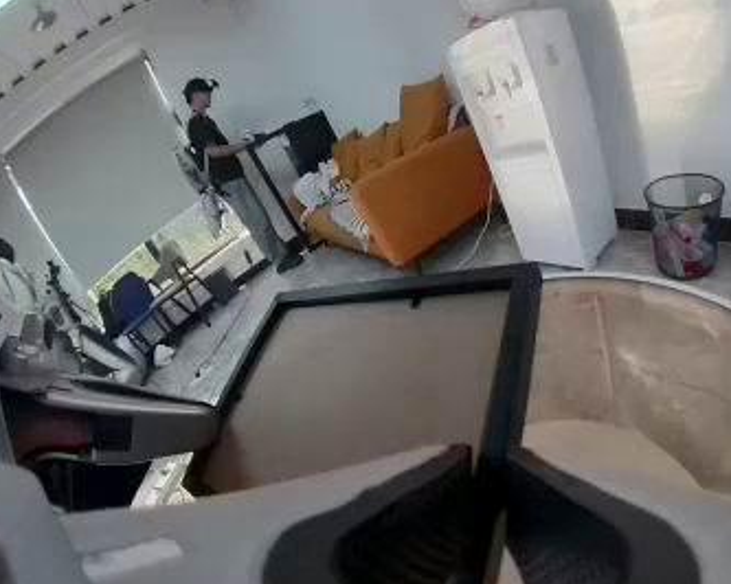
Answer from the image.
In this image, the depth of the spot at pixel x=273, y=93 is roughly 3.09 m.
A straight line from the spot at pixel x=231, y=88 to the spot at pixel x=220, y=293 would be 1.93 m long.
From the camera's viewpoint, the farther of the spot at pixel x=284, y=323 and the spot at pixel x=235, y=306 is the spot at pixel x=235, y=306.
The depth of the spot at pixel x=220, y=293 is 3.41 m.
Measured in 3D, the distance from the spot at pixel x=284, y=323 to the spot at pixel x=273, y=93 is 3.58 m.
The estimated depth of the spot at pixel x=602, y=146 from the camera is 0.88 m.
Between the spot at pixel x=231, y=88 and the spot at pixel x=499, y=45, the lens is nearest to the spot at pixel x=499, y=45.
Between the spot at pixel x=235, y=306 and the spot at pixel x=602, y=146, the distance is 3.02 m.
